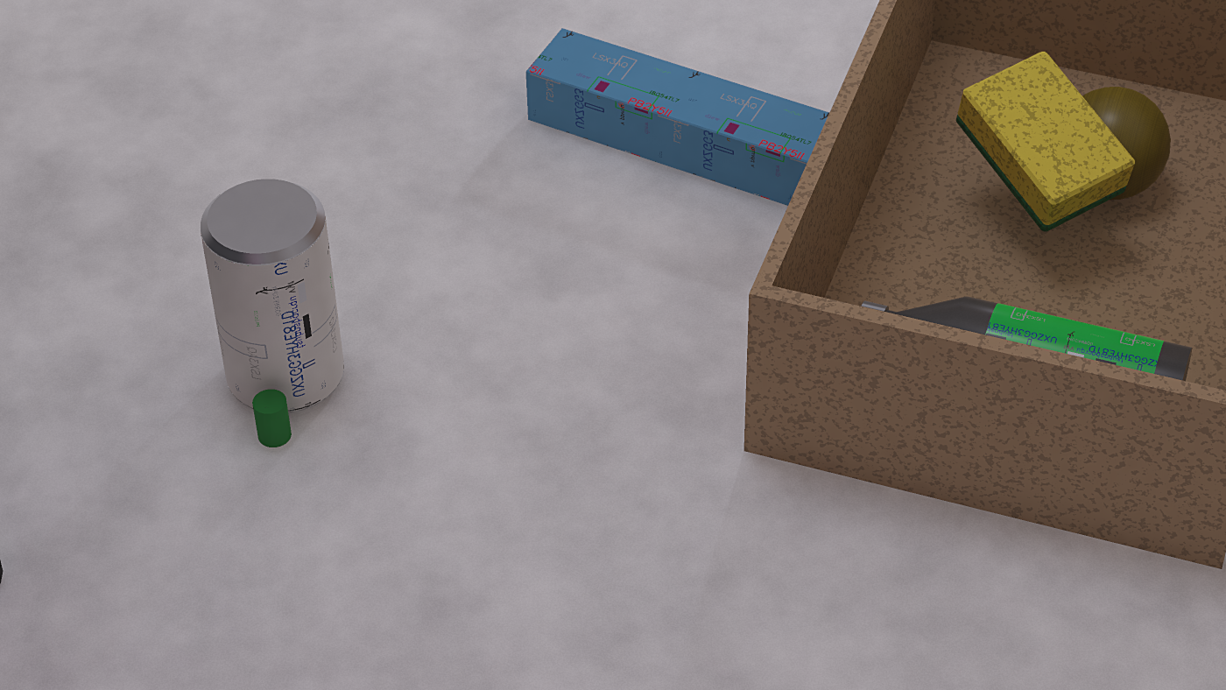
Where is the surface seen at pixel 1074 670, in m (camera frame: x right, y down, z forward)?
(0.232, 0.164, 1.314)

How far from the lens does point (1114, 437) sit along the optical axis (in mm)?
1318

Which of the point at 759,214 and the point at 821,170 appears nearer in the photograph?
the point at 821,170

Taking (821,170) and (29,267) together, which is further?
(29,267)

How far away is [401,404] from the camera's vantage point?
1449 mm

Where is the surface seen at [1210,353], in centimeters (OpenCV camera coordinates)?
(33.5, 0.5, 146.3)

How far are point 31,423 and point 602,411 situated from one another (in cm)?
31.6

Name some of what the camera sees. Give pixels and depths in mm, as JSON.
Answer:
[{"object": "sponge", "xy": [1045, 141], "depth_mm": 1474}, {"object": "can", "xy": [273, 292], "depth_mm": 1373}]

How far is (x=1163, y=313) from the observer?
1.486m

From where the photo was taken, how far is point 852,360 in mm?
1343

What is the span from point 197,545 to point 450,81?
396mm

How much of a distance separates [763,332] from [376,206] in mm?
314

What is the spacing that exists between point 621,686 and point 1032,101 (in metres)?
0.428

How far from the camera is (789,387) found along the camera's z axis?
137.3 cm

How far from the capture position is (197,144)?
160.4 centimetres

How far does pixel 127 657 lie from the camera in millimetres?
1328

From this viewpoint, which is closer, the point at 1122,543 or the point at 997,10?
the point at 1122,543

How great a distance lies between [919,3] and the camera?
1583 mm
